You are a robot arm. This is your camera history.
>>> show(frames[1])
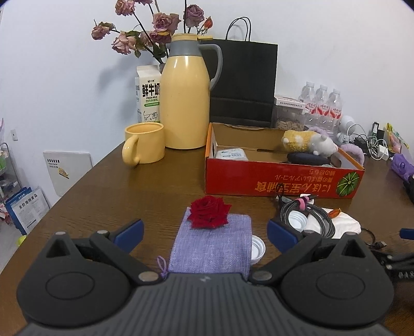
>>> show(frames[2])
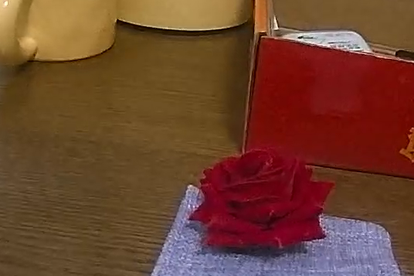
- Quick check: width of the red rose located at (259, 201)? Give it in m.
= 0.052
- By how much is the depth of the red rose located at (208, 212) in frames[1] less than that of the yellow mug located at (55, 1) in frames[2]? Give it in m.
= 0.136
